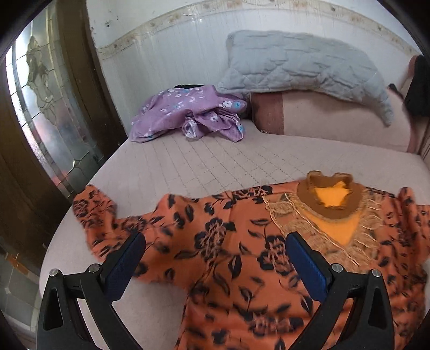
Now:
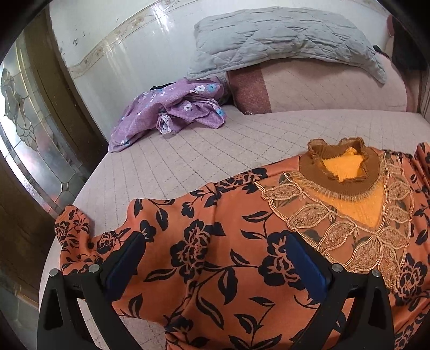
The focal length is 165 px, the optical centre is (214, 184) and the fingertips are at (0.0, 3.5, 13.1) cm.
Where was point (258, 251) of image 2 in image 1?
[258, 246]
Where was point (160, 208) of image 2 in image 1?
[188, 204]
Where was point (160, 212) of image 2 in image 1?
[188, 207]
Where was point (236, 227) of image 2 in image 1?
[244, 227]
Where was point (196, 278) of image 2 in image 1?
[214, 259]
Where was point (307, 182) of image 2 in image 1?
[300, 203]
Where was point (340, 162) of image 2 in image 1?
[329, 192]
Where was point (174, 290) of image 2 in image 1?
[197, 266]
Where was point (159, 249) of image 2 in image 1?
[186, 236]
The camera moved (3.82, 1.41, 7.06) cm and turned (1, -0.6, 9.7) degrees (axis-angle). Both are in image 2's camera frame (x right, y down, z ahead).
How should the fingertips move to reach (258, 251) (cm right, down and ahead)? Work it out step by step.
Match in image 1: (258, 246)
Lens distortion: too large to triangulate
Depth by eye ≈ 16.0 cm
Right of the camera ≈ 4.6 cm
Down from the camera ≈ 7.0 cm
Offset = (right, down, depth) - fingertips = (4.6, 7.0, 16.0) - (0.0, 3.5, 13.1) = (4.6, 3.5, 2.9) cm
If I closed now, would that point be between the fingertips? no
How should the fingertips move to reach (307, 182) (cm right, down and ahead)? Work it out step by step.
Match in image 1: (300, 203)
Lens distortion: too large to triangulate
Depth by eye ≈ 19.6 cm
Right of the camera ≈ 12.5 cm
Down from the camera ≈ -0.3 cm
Offset = (right, down, depth) - fingertips = (12.5, -0.3, 19.6) - (0.0, 3.5, 13.1) = (12.5, -3.8, 6.5) cm
If I closed now, would that point be between the fingertips? no
